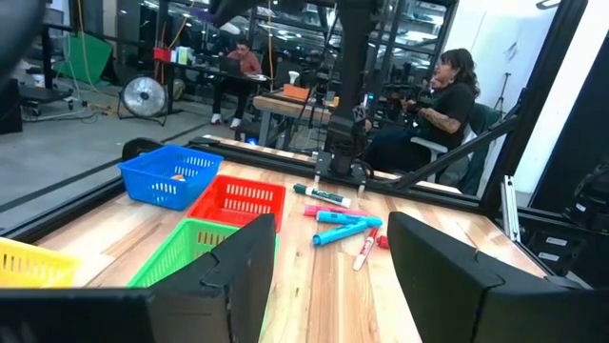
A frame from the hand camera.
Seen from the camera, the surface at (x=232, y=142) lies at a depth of 84.1 cm.
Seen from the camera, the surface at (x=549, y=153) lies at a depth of 282.3 cm.
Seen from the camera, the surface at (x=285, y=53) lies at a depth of 378.1 cm.
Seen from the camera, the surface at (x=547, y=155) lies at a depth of 287.0 cm.
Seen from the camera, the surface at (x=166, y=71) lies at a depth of 363.8 cm.
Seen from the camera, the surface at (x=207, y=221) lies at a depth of 35.9 cm.
